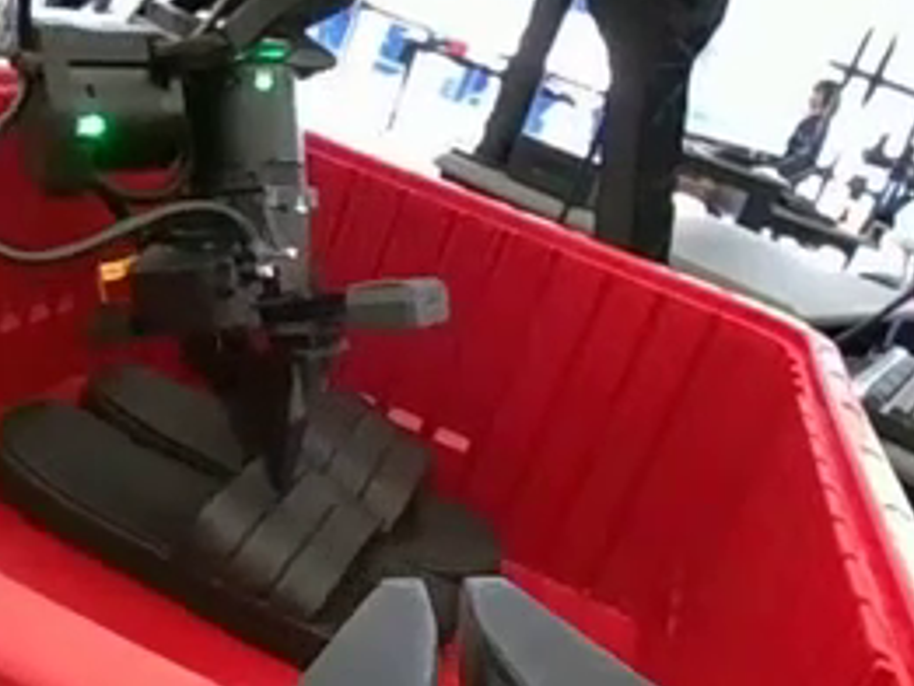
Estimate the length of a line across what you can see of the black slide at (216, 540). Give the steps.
Physical size ~ 7.8 cm
Edges: (183, 602), (257, 467)
Size in the image = sqrt((257 - 183)**2 + (602 - 467)**2) = 154 px
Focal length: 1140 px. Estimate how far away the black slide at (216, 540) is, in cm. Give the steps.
Depth = focal length * physical size / size in the image = 1140 * 7.8 / 154 = 57.7 cm
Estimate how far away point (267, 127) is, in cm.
53.4
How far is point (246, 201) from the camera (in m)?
0.533
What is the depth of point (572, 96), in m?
1.319
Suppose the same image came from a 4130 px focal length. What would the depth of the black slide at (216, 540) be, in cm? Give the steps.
Depth = focal length * physical size / size in the image = 4130 * 7.8 / 154 = 209.2 cm
